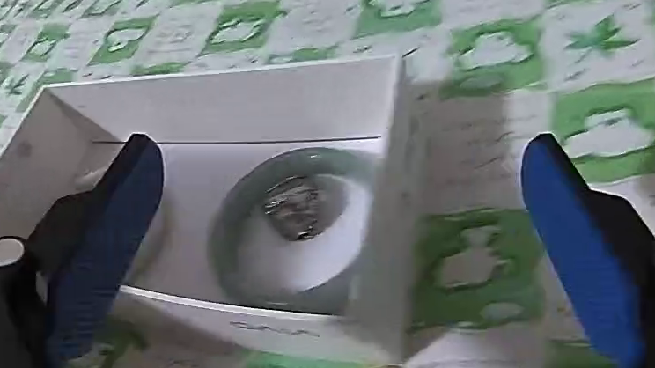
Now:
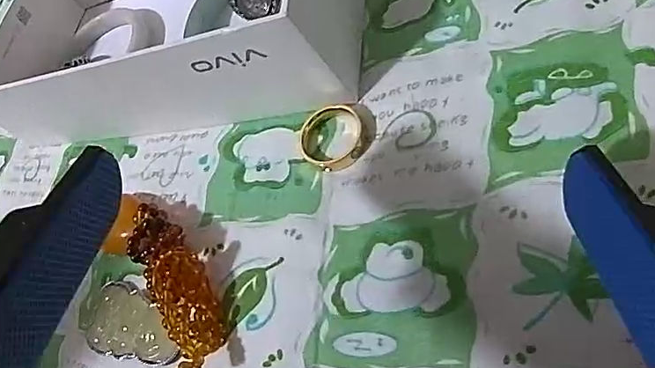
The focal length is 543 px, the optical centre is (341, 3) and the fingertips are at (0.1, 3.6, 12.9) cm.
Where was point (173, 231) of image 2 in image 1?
out of view
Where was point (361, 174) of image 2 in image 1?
out of view
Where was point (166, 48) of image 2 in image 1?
[206, 306]
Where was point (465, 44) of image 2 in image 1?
[524, 327]
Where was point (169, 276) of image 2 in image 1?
out of view
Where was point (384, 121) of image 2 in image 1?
out of view
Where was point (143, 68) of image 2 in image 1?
[174, 308]
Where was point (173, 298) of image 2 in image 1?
out of view
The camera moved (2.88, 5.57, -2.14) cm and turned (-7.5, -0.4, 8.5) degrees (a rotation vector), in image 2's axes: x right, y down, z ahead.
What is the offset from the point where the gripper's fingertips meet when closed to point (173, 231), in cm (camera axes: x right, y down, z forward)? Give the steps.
In image 1: out of view, so can't triangulate
Estimated depth ≈ 15.4 cm
Right of the camera ≈ -5.3 cm
Down from the camera ≈ 7.2 cm
From the fingertips = (right, down, depth) - fingertips = (-5.3, 7.2, 15.4) - (0.1, 3.6, 12.9) = (-5.4, 3.6, 2.5) cm
Would the fingertips close on that exact spot? no
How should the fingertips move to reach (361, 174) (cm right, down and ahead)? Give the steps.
In image 1: out of view, so can't triangulate
Estimated depth ≈ 15.2 cm
Right of the camera ≈ 0.6 cm
Down from the camera ≈ 5.0 cm
From the fingertips = (right, down, depth) - fingertips = (0.6, 5.0, 15.2) - (0.1, 3.6, 12.9) = (0.5, 1.4, 2.3) cm
Would the fingertips close on that exact spot? no
